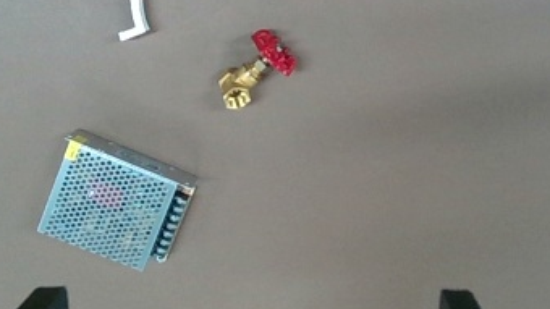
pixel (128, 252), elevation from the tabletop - 1.1 inches
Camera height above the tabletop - 24.0 inches
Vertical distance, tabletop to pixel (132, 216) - 1.2 inches
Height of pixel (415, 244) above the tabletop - 0.0 inches
